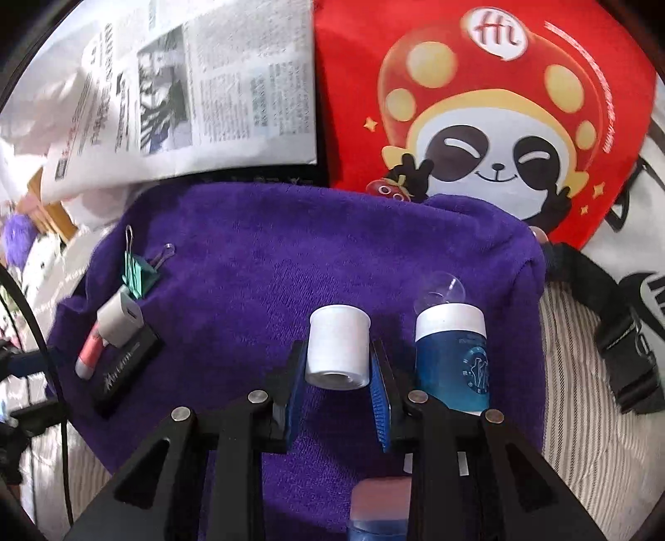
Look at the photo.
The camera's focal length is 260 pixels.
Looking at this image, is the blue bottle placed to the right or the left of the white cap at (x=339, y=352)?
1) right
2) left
1

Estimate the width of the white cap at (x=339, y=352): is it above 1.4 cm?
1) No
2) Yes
2

